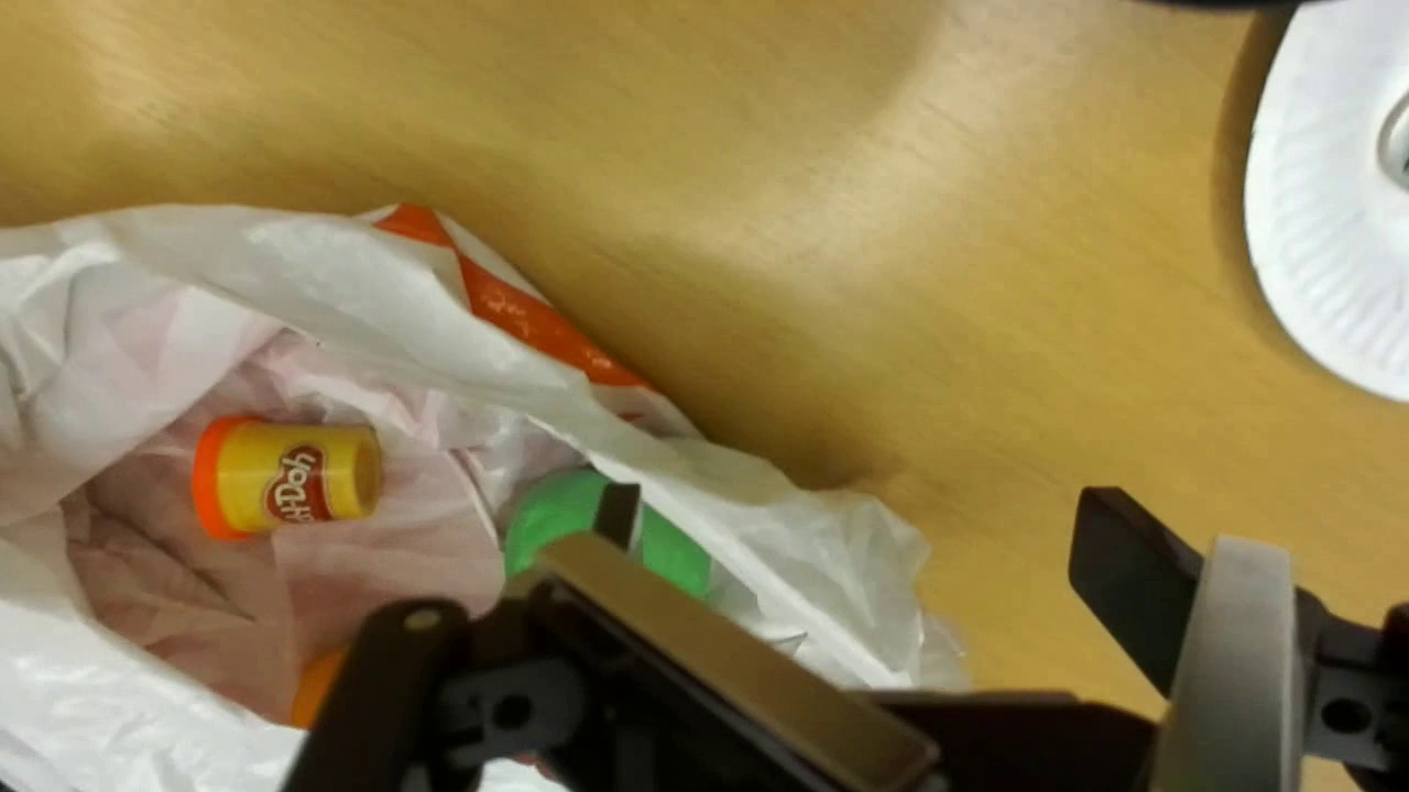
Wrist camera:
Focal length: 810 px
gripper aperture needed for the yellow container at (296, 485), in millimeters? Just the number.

40

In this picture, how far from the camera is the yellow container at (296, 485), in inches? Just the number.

12.4

